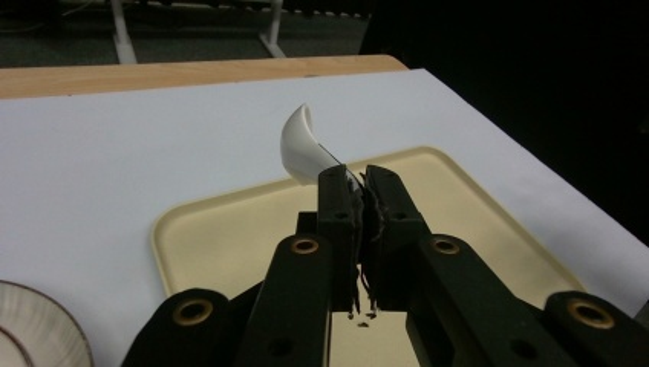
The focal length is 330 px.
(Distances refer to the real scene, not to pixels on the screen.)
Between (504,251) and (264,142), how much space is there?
0.304 m

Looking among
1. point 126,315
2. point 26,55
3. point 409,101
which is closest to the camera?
point 126,315

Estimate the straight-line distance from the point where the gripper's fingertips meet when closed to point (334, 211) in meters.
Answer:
0.031

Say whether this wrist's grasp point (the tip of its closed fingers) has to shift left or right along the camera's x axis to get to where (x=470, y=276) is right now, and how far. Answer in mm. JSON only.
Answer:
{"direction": "right", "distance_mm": 19}

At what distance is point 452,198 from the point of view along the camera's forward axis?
1.358ft

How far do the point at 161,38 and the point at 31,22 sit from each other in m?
0.524

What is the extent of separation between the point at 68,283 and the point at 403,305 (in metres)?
0.264

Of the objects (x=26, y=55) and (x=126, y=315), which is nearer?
(x=126, y=315)

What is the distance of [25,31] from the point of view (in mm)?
1482

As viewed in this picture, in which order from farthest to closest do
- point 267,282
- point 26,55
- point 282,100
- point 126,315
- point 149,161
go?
point 26,55 > point 282,100 > point 149,161 > point 126,315 > point 267,282

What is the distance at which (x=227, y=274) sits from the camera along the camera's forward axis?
27.4 cm

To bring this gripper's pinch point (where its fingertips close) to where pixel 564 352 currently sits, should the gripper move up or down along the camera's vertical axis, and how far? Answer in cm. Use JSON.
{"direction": "down", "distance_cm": 1.7}

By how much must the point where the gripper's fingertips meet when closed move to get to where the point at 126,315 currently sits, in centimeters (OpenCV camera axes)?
(-15.2, 8.7, 12.3)

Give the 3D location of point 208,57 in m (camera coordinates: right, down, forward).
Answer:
(-0.596, -0.652, 1.703)

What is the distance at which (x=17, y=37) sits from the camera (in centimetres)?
144.2

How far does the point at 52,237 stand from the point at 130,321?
10.0 cm

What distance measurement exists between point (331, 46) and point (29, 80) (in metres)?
1.976

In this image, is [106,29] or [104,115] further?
[106,29]

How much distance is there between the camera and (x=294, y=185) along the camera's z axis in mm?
359

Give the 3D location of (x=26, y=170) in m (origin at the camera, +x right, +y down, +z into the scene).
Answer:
(-0.269, -0.012, 0.297)

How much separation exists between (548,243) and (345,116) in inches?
12.15

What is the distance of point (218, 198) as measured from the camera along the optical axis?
1.032 feet

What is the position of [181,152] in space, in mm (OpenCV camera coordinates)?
(-155, -34, 359)

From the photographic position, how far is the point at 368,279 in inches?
3.48

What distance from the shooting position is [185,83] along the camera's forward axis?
0.477 meters

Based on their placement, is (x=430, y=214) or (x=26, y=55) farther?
(x=26, y=55)

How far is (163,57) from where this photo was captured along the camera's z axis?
1.603 m
